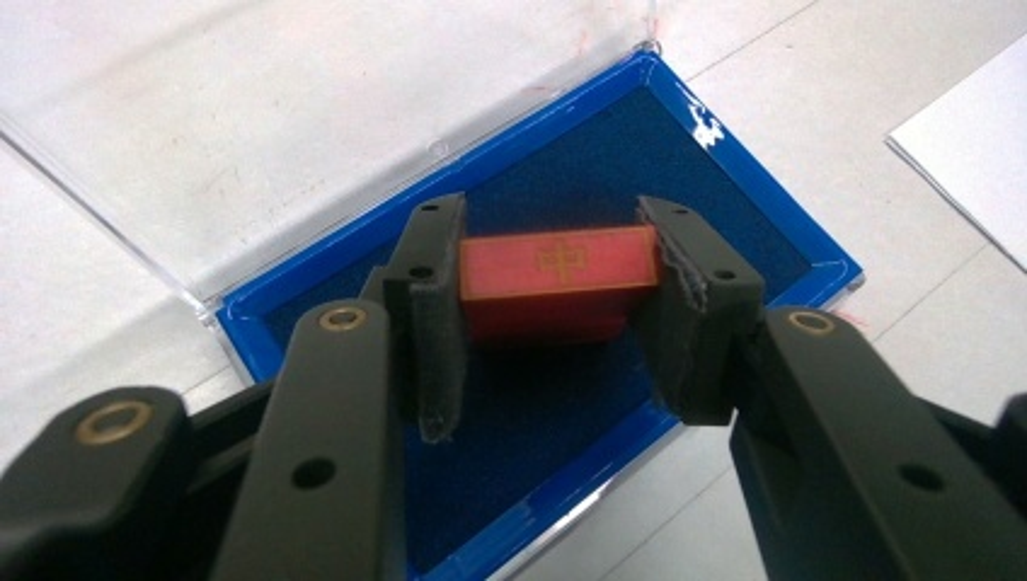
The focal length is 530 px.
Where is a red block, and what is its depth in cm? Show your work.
Location: (553, 284)
Edges: (461, 295), (656, 280)
Size in the image = sqrt((656 - 461)**2 + (295 - 280)**2) = 196 px
Actual size ~ 3.0 cm
Depth = focal length * actual size / size in the image = 530 * 3.0 / 196 = 8.1 cm
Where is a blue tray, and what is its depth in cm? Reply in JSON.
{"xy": [626, 139], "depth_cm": 13.9}
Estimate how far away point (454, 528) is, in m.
0.108
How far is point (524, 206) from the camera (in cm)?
13.2
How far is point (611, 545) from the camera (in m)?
0.121
